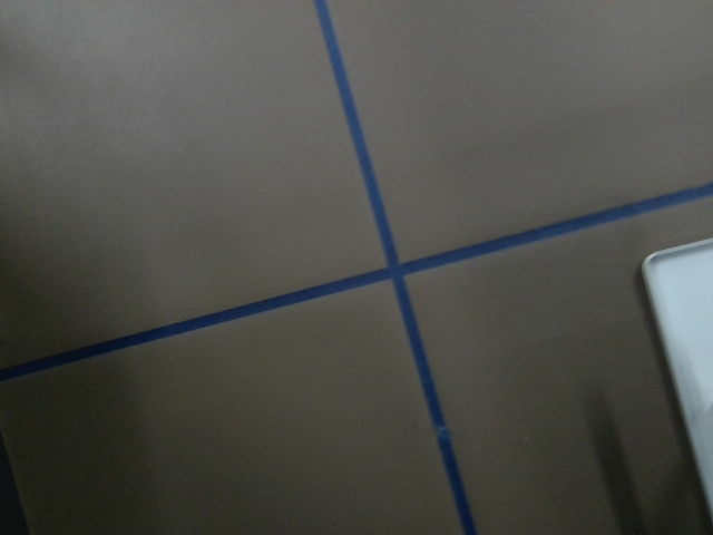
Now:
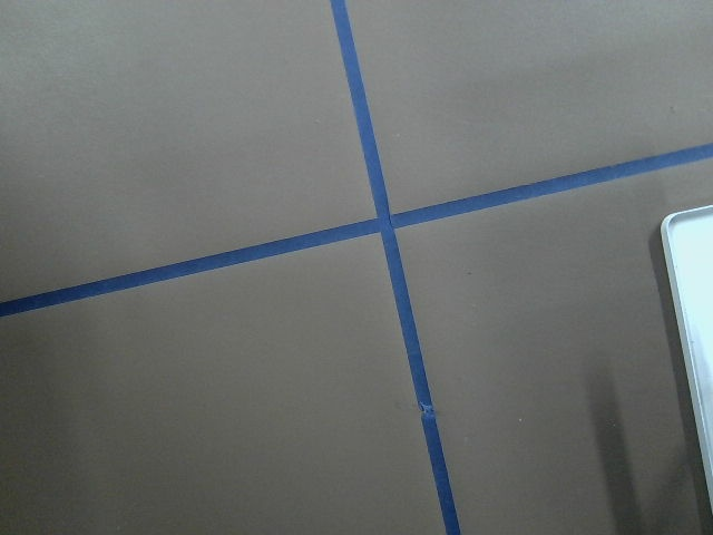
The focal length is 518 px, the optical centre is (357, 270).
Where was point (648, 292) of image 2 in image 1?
[636, 323]
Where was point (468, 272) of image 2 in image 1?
[470, 310]
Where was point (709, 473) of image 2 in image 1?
[704, 487]
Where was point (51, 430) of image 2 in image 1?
[130, 452]
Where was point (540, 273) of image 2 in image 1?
[535, 309]
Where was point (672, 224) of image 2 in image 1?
[653, 262]
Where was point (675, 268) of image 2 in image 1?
[658, 301]
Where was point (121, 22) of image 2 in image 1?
[174, 117]
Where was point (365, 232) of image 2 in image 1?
[379, 279]
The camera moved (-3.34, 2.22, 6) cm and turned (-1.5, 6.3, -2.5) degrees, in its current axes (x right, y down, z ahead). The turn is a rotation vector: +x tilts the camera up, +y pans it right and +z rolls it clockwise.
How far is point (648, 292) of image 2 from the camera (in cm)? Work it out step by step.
Same point in image 1: (636, 323)
Lens distortion: small
Without the rotation = (636, 323) rotated by (1.5, -6.3, 2.5) degrees = (564, 317)
Disparity in x = 564 − 648 = -84 px
Pixels from centre = 564 − 357 = 207 px
Depth = (focal length × move right − pixels from centre × move ahead) / disparity = (518 × (-3.34) − 207 × 6) / (-84) = (-1730.12 − 1242) / (-84) = -2972.12 / (-84) = 35.4 cm
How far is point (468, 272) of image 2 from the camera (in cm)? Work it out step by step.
Same point in image 1: (470, 310)
Lens distortion: small
Without the rotation = (470, 310) rotated by (1.5, -6.3, 2.5) degrees = (410, 299)
Disparity in x = 410 − 468 = -58 px
Pixels from centre = 410 − 357 = 53 px
Depth = (focal length × move right − pixels from centre × move ahead) / disparity = (518 × (-3.34) − 53 × 6) / (-58) = (-1730.12 − 318) / (-58) = -2048.12 / (-58) = 35.3 cm
